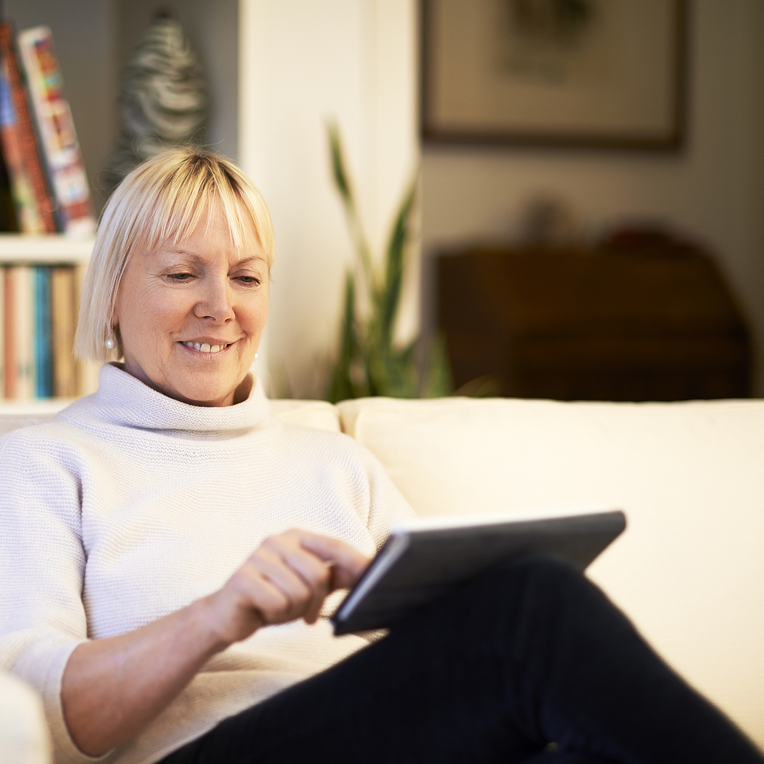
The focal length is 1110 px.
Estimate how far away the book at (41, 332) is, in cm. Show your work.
Opposite edges: (41, 266), (43, 399)
Actual size ~ 28.6 cm
Size in pixels = sqrt((43 - 41)**2 + (399 - 266)**2) = 133 px
Distance = focal length * actual size / size in pixels = 1110 * 28.6 / 133 = 238.7 cm
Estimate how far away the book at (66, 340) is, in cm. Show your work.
Opposite edges: (63, 266), (65, 397)
Actual size ~ 28.3 cm
Size in pixels = sqrt((65 - 63)**2 + (397 - 266)**2) = 131 px
Distance = focal length * actual size / size in pixels = 1110 * 28.3 / 131 = 239.8 cm
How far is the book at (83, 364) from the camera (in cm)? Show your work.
Opposite edges: (86, 264), (88, 394)
Actual size ~ 28.4 cm
Size in pixels = sqrt((88 - 86)**2 + (394 - 264)**2) = 130 px
Distance = focal length * actual size / size in pixels = 1110 * 28.4 / 130 = 242.5 cm
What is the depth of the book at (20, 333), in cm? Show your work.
Opposite edges: (19, 266), (19, 400)
Actual size ~ 28.7 cm
Size in pixels = 400 - 266 = 134 px
Distance = focal length * actual size / size in pixels = 1110 * 28.7 / 134 = 237.7 cm
